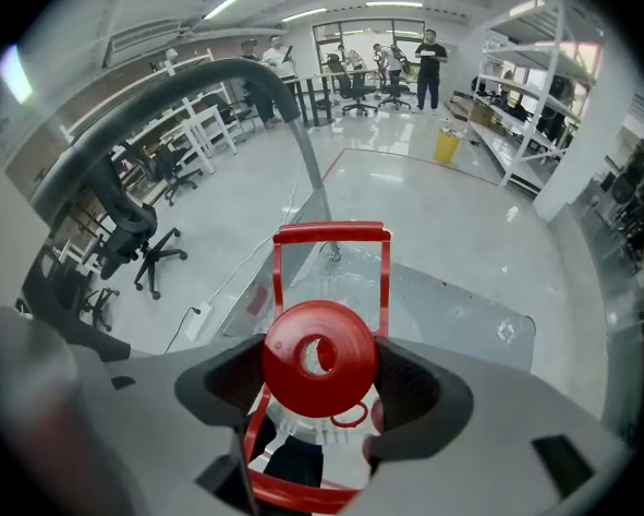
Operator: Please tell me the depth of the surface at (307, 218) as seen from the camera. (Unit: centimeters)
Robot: 40.1 cm.
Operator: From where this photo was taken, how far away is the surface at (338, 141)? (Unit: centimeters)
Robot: About 173.8 cm.
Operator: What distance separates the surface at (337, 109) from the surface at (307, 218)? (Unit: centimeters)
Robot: It's about 364.8 cm.
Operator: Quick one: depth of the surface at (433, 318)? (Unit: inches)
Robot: 20.1 in, roughly.
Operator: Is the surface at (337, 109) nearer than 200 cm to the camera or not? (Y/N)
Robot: N.
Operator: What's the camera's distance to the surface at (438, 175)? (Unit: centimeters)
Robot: Somewhere near 122.1 cm.
